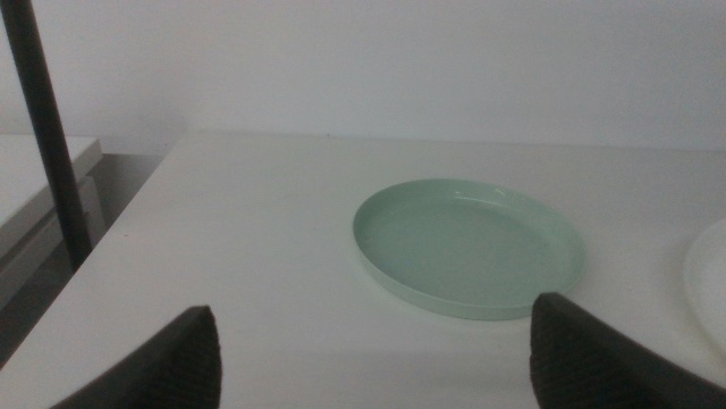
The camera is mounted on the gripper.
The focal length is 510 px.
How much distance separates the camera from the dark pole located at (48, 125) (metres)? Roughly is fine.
0.37

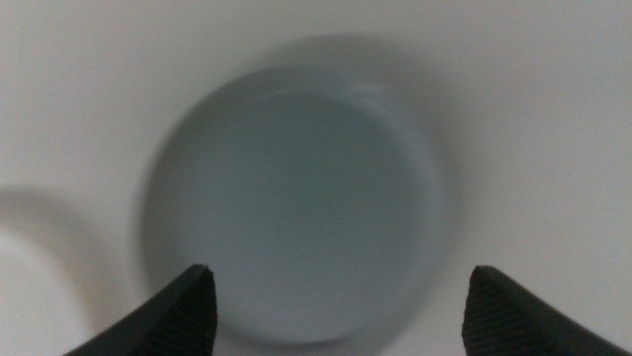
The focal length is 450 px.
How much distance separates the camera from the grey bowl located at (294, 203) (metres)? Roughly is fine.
0.29

